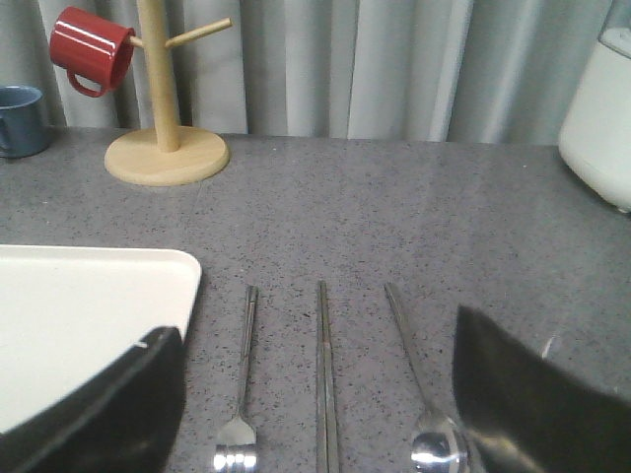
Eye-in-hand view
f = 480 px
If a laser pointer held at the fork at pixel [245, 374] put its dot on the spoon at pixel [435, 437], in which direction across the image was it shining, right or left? Right
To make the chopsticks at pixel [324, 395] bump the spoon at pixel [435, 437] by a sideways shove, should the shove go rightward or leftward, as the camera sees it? Rightward
